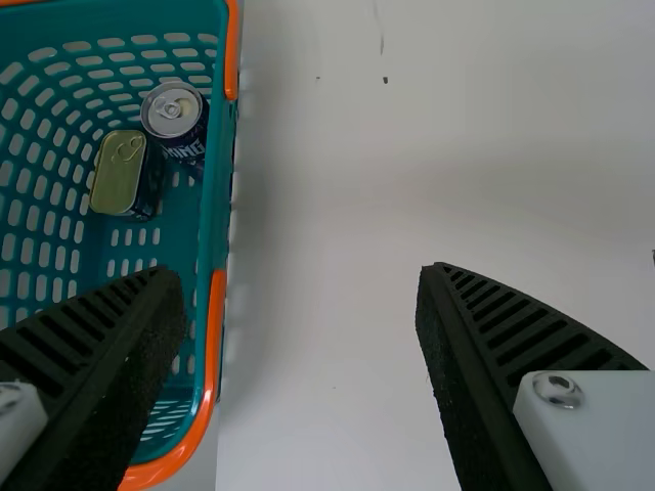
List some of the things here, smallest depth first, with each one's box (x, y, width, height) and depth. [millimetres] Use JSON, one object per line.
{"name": "soda can", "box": [140, 81, 69, 98], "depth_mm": 333}
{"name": "teal plastic basket", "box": [0, 0, 236, 463], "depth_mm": 411}
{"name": "rectangular tin can", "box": [90, 130, 75, 91], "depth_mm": 444}

